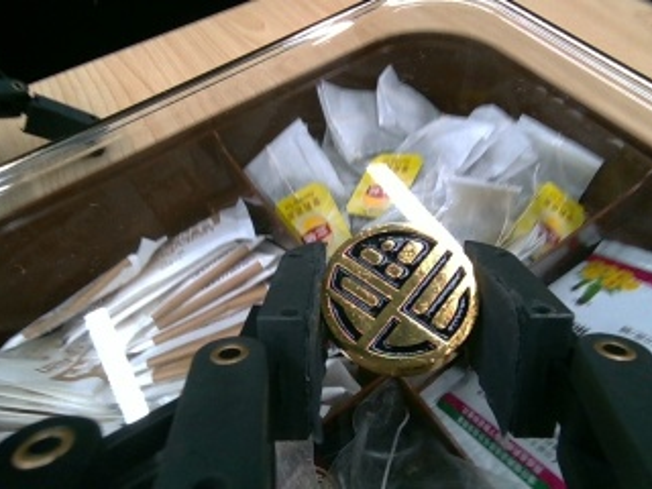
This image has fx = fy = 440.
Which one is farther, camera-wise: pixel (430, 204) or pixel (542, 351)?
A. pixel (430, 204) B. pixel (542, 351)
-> A.
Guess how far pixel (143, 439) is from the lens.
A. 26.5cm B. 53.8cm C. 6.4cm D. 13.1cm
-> C.
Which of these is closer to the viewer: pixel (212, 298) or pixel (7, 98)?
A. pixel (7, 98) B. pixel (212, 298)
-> B.
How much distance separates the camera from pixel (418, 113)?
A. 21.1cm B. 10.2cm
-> A.
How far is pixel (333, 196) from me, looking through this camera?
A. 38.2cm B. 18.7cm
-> B.
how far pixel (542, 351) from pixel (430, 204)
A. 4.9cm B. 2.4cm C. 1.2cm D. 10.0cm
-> D.
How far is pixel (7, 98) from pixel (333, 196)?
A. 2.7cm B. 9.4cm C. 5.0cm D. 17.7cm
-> D.
